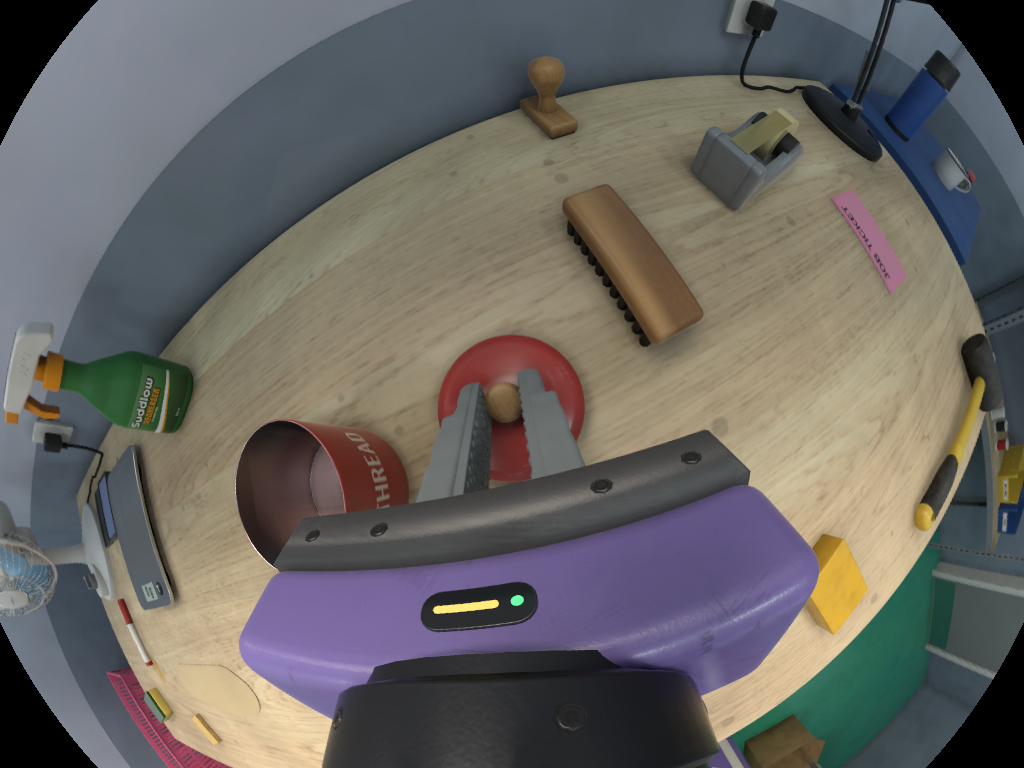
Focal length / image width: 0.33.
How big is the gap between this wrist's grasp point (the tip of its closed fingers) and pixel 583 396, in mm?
48

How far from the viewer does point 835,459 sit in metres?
0.18

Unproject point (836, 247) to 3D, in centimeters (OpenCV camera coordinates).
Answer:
(32.7, -13.8, 21.1)

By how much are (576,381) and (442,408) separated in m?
0.08

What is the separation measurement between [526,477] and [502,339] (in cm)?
8.3

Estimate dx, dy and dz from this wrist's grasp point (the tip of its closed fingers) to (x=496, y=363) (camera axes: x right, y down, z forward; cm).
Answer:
(-0.5, -1.9, 1.4)

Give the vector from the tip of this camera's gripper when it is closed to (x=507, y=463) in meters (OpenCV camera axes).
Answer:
(0.002, 0.038, 0.005)

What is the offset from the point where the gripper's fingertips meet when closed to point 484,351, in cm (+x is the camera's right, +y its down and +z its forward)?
(-1.2, -2.6, 1.8)

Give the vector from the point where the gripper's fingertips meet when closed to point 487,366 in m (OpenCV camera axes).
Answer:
(-0.010, -0.017, 0.014)

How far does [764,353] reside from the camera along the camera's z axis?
0.21 meters

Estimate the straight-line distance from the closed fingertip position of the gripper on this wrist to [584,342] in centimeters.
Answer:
7.2

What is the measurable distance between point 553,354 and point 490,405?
0.05 meters

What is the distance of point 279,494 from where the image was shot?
18.4cm

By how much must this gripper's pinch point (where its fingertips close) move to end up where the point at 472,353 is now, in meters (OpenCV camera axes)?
(-0.020, -0.025, 0.019)

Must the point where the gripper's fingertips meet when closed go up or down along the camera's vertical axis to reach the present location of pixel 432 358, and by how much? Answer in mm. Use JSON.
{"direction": "up", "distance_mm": 24}

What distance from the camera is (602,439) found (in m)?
0.21

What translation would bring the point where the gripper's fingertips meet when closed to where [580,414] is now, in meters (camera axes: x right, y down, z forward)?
(0.044, 0.011, 0.008)

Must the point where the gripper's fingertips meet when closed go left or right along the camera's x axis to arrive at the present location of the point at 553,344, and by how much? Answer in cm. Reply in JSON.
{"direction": "right", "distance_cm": 3.2}

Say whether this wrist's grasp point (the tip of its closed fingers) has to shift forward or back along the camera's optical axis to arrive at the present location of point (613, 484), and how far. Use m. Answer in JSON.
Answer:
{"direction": "back", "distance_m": 0.120}

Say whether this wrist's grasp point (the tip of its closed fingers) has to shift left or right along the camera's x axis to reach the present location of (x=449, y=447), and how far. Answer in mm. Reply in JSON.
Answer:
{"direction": "left", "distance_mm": 18}
